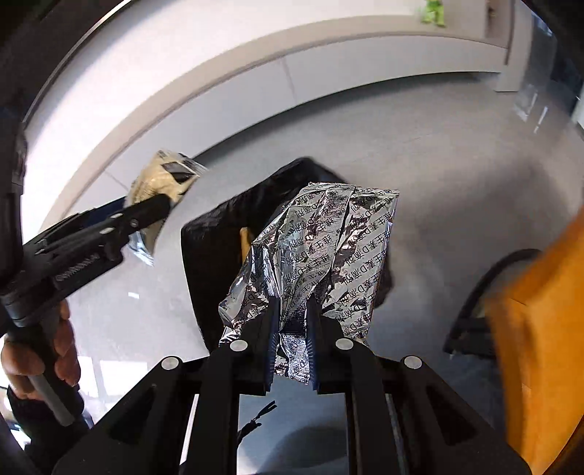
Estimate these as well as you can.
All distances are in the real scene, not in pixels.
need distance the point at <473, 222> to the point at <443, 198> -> 116mm.
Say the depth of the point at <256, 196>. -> 479mm.
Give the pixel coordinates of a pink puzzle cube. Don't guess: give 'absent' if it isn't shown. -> absent
